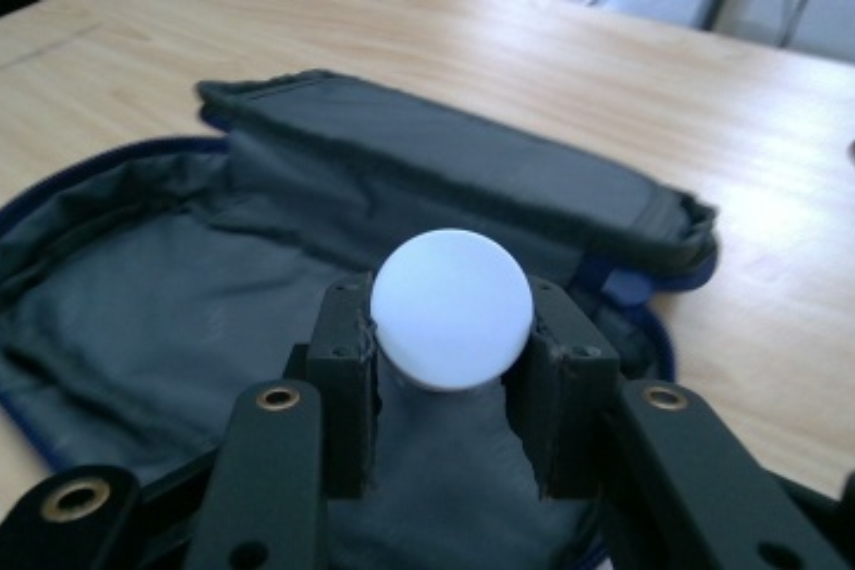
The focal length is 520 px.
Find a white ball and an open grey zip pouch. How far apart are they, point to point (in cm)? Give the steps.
White ball: pixel (450, 307), depth ≈ 9.0 cm
Open grey zip pouch: pixel (191, 295), depth ≈ 19.4 cm
Difference in the image plane ≈ 8.7 cm
Depth difference = 19.4 - 9.0 = 10.4 cm
Total distance = sqrt(difference in the image plane^2 + depth difference^2) = sqrt(8.7^2 + 10.4^2) = 13.6 cm
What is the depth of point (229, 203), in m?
0.23
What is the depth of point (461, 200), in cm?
17.0
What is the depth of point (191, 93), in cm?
30.2
